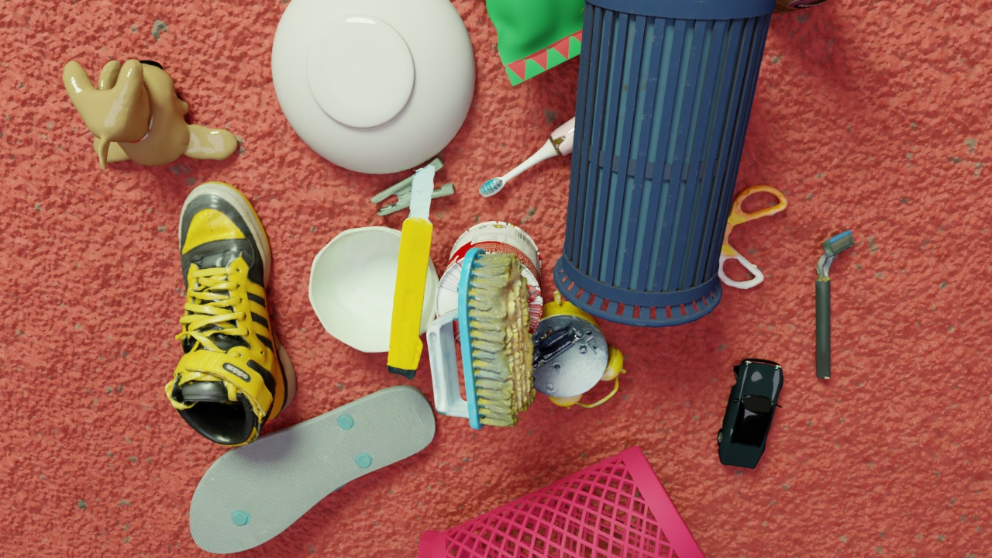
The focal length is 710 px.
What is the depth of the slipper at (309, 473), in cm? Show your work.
Edges: (190, 524), (430, 405)
Real size parallel to the image plane ≈ 27.3 cm
Size in the image = sqrt((430 - 190)^2 + (524 - 405)^2) = 268 px
Depth = focal length * real size / size in the image = 710 * 27.3 / 268 = 72.3 cm
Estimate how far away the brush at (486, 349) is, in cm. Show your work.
Edges: (473, 248), (485, 425)
Real size parallel to the image plane ≈ 13.5 cm
Size in the image = sqrt((485 - 473)^2 + (425 - 248)^2) = 177 px
Depth = focal length * real size / size in the image = 710 * 13.5 / 177 = 54.2 cm
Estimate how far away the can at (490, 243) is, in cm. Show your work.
Edges: (529, 236), (530, 331)
Real size parallel to the image plane ≈ 8.2 cm
Size in the image = sqrt((530 - 529)^2 + (331 - 236)^2) = 95 px
Depth = focal length * real size / size in the image = 710 * 8.2 / 95 = 61.3 cm
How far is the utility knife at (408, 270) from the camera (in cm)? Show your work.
Edges: (423, 167), (403, 375)
Real size parallel to the image plane ≈ 17.8 cm
Size in the image = sqrt((423 - 403)^2 + (375 - 167)^2) = 209 px
Depth = focal length * real size / size in the image = 710 * 17.8 / 209 = 60.5 cm
